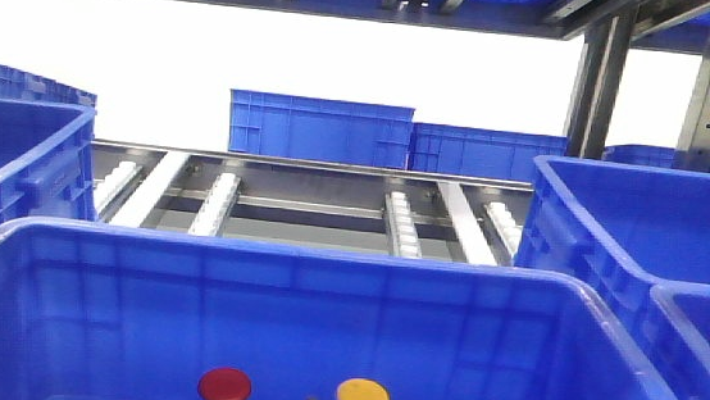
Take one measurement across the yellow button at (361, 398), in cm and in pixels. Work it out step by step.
Physical size ≈ 3.6 cm
Endpoints: (337, 398), (388, 398)
Size in the image = 388 − 337 = 51 px
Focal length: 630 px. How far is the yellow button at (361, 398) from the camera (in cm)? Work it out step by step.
Depth = focal length × physical size ÷ size in the image = 630 × 3.6 ÷ 51 = 44.5 cm
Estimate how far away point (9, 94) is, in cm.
118.7
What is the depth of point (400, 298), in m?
0.456
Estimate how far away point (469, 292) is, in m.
0.450
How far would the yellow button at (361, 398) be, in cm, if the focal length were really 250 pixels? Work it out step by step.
Depth = focal length × physical size ÷ size in the image = 250 × 3.6 ÷ 51 = 17.6 cm
